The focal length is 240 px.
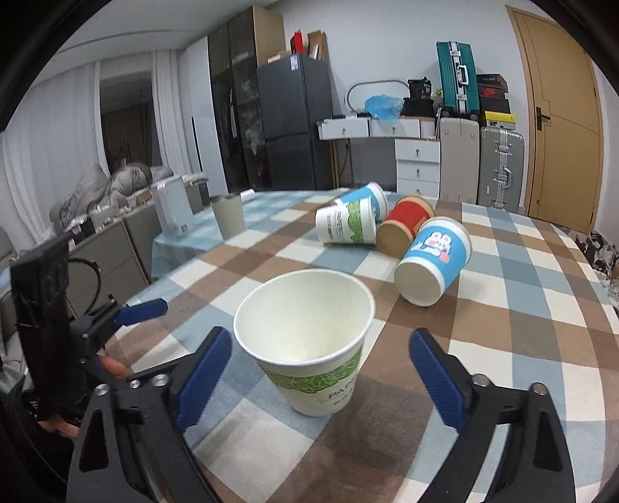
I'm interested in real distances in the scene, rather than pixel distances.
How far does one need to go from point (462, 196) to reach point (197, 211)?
6.343 feet

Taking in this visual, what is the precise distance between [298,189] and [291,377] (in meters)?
2.366

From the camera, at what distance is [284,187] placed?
93.97 inches

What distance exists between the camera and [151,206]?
0.940m

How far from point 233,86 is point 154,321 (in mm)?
3098

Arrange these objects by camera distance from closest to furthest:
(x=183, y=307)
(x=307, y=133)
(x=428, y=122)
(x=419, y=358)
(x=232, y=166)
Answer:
(x=419, y=358), (x=183, y=307), (x=428, y=122), (x=307, y=133), (x=232, y=166)

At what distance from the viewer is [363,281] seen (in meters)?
0.299

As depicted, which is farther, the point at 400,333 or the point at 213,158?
the point at 213,158

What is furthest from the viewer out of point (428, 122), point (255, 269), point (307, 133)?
point (307, 133)

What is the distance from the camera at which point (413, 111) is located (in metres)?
1.568

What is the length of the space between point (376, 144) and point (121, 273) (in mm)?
2297

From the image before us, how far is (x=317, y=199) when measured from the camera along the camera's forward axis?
648 millimetres

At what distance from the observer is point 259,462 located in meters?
0.122

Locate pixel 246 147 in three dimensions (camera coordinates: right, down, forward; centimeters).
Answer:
(-88.9, -146.6, 254.3)

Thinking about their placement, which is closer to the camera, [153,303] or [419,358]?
[419,358]

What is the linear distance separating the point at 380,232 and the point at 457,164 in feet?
5.677

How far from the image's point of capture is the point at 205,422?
149mm

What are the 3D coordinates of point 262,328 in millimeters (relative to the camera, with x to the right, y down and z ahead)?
(-37, 40, 150)

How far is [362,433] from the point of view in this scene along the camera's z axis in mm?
139

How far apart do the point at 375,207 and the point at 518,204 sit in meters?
1.776

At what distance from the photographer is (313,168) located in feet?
6.951

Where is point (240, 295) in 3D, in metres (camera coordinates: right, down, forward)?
(-0.104, 0.037, 0.300)

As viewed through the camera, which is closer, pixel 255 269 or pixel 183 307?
pixel 183 307
